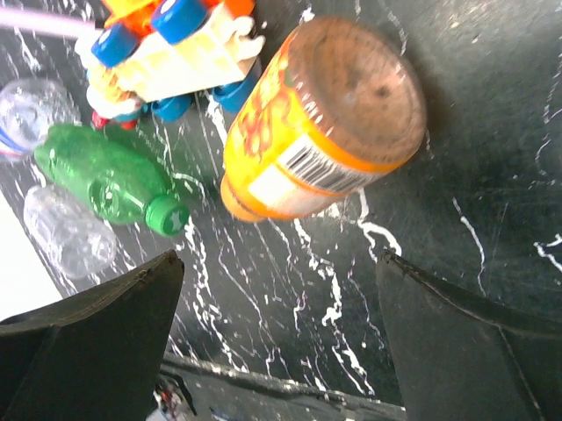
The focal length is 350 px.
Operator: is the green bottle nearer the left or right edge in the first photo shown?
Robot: left
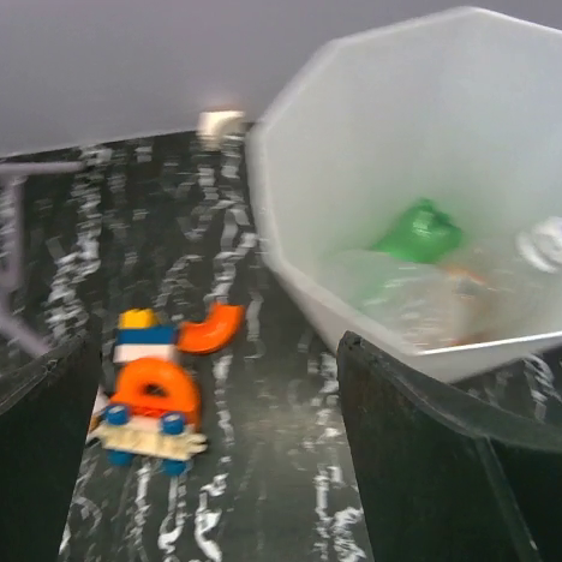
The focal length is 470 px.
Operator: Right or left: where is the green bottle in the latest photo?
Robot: right
